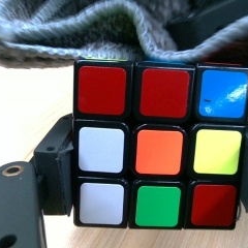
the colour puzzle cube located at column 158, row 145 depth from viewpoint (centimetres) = 8.2
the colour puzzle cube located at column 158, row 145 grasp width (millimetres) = 62
